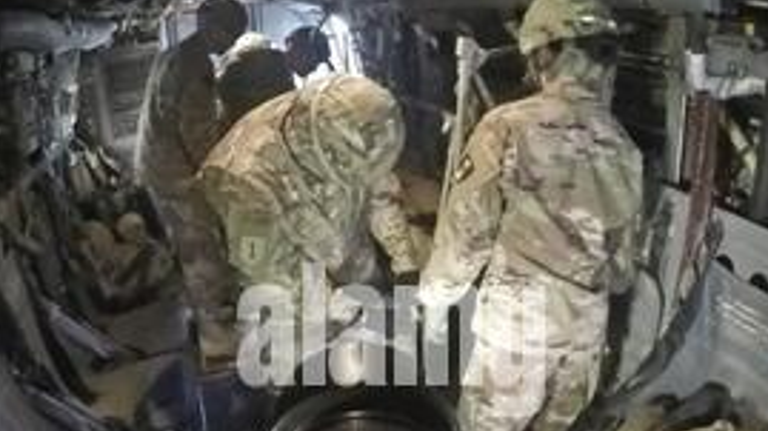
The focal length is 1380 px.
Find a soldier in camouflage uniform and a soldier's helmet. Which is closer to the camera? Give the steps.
Soldier in camouflage uniform: at (187, 149), depth ≈ 426.1 cm
Soldier's helmet: at (352, 127), depth ≈ 376.8 cm
Comparison: 376.8 < 426.1
Closer to the camera: soldier's helmet
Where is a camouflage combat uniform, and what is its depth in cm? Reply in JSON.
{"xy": [532, 275], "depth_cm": 361.7}
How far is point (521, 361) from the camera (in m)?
3.71
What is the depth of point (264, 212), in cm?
387.2
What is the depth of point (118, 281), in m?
4.54
